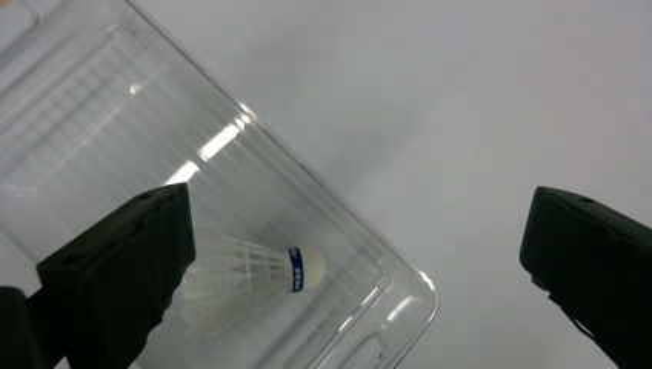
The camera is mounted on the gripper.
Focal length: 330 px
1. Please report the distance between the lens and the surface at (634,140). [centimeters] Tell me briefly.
The depth of the surface at (634,140) is 24 cm.
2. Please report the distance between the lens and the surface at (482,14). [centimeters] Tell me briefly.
The depth of the surface at (482,14) is 24 cm.
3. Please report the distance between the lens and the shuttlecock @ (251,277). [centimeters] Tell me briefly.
The depth of the shuttlecock @ (251,277) is 20 cm.
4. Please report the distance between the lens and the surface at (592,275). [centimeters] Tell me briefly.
The depth of the surface at (592,275) is 7 cm.
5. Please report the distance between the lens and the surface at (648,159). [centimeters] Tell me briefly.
The depth of the surface at (648,159) is 24 cm.
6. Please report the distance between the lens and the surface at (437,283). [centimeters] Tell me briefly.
The depth of the surface at (437,283) is 22 cm.
